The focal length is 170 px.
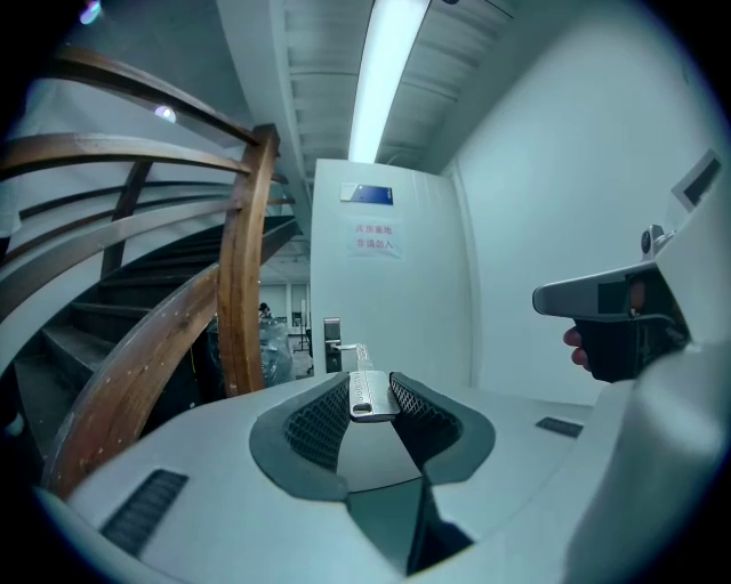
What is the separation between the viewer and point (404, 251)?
838 mm

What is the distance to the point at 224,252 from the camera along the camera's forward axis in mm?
648

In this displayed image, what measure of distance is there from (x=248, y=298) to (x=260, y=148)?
82.9 cm

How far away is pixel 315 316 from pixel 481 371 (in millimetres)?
904

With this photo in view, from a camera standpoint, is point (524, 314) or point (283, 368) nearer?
point (524, 314)

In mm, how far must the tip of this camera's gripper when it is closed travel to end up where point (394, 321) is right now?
705

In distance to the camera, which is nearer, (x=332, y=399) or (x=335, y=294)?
(x=332, y=399)

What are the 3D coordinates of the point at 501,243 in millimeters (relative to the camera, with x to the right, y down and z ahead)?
(638, -225, 687)

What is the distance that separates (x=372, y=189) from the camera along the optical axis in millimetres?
832

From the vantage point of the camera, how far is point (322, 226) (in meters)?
0.766

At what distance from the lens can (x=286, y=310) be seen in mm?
3179

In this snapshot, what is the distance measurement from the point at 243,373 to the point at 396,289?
2.640 feet

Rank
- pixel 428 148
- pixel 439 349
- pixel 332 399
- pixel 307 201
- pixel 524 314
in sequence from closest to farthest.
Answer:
pixel 332 399
pixel 524 314
pixel 439 349
pixel 428 148
pixel 307 201

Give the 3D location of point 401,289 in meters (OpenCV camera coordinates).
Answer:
(0.161, -0.007, 0.819)

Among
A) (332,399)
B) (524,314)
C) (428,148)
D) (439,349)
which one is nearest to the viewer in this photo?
(332,399)

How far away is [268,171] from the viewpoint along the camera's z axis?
802 mm

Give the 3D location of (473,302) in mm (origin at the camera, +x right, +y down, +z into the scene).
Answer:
(591, 68, 879)

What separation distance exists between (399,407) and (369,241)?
0.782m

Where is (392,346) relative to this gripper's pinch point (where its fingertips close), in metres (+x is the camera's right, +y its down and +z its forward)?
(0.107, 0.209, 0.677)

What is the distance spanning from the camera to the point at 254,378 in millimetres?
662

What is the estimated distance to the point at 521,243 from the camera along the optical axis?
588mm

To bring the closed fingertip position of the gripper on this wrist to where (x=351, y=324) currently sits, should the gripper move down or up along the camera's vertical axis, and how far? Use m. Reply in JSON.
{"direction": "down", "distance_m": 0.098}

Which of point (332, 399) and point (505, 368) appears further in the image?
point (505, 368)

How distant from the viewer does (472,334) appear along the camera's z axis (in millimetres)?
876

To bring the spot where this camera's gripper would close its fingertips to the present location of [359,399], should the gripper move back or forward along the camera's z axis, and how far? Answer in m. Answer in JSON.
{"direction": "back", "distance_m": 0.021}

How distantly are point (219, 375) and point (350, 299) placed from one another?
3.769 feet

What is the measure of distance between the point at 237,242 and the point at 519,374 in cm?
140.3
